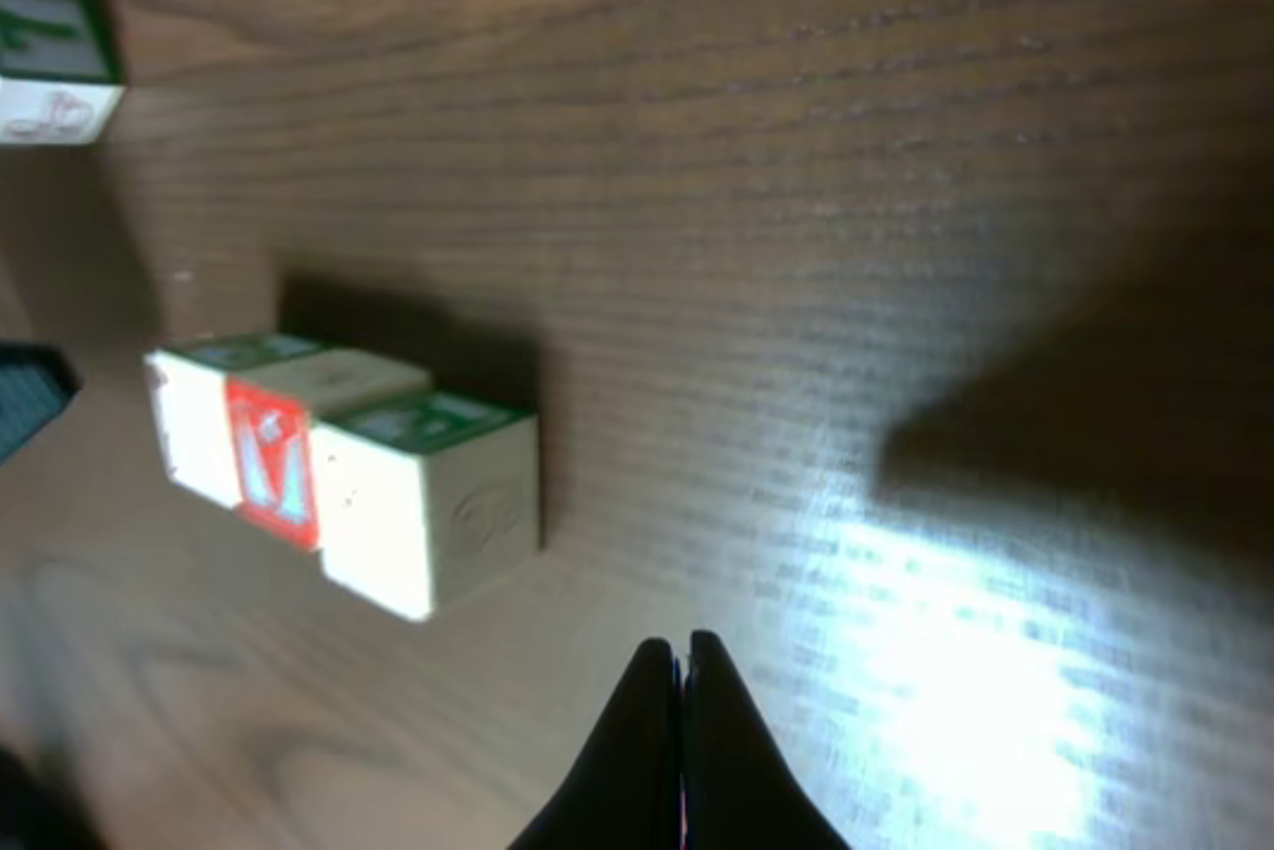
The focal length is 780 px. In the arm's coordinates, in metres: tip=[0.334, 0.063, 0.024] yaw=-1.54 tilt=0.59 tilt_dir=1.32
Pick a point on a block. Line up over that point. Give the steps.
Block: pixel (425, 456)
Spot straight below the gripper: (791, 581)
Error right in the picture ≈ -0.054 m
Error up in the picture ≈ 0.019 m
Picture right, in the arm's axes = (cos(yaw), sin(yaw)) = (cos(-1.54), sin(-1.54)) = (0.031, -1.000)
Picture up, in the arm's axes = (-sin(yaw), cos(yaw)) = (1.000, 0.031)
Move = error right × picture right + error up × picture up = -0.054 × (0.031, -1.000) + 0.019 × (1.000, 0.031) = (0.017, 0.055) m
Goal = tip + move = (0.334, 0.063) + (0.017, 0.055) = (0.351, 0.118) m
Distance to move = √(0.017² + 0.055²) = 0.058 m
Lined up before the move (within 0.02 m)? 0.058 ≥ 0.02, so no
